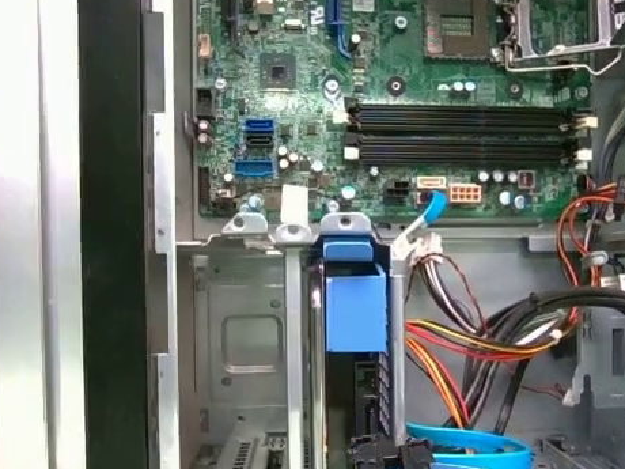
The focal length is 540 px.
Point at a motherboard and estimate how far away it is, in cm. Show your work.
Position in the image: (353, 83)
Edge pixels: (196, 78), (588, 78)
Span in the image = 588 − 196 = 392 px
True span ≈ 24.2 cm
Depth = focal length × true span ÷ span in the image = 540 × 24.2 ÷ 392 = 33.3 cm
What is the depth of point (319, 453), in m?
0.191
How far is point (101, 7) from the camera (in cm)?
16.1
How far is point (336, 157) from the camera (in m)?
0.323
